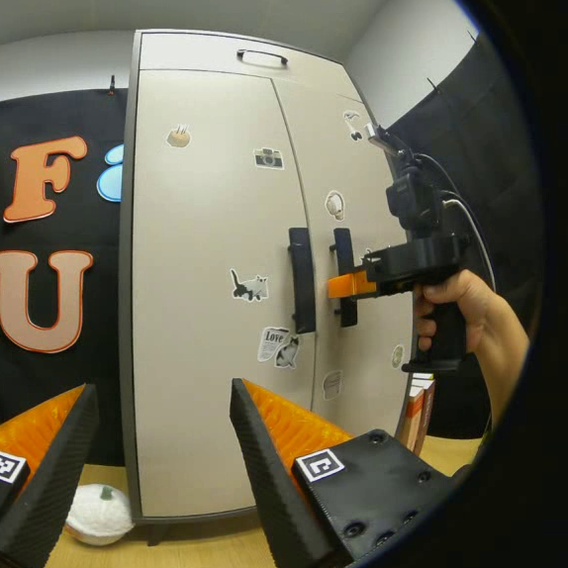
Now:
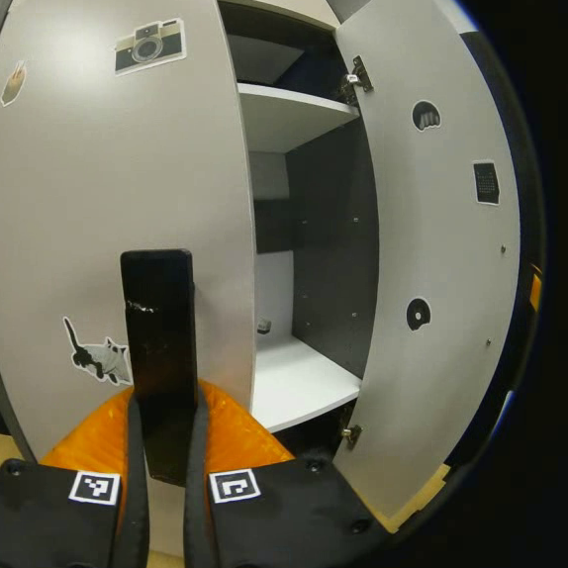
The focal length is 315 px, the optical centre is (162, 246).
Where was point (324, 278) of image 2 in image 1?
hidden
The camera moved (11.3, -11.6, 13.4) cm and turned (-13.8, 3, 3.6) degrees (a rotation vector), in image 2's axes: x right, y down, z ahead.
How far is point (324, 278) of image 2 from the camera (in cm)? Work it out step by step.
Match in image 1: hidden, so can't triangulate
Depth ≈ 42.2 cm
